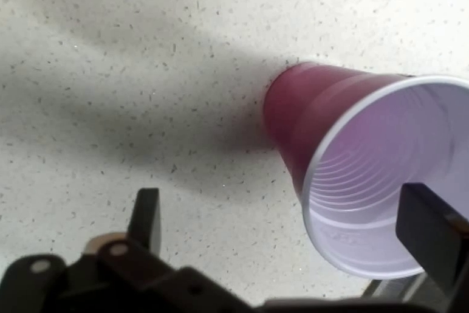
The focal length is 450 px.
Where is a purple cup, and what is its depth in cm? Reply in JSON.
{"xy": [371, 132], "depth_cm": 26.5}
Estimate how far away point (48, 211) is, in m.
0.292
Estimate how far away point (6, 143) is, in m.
0.271
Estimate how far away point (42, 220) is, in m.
0.294
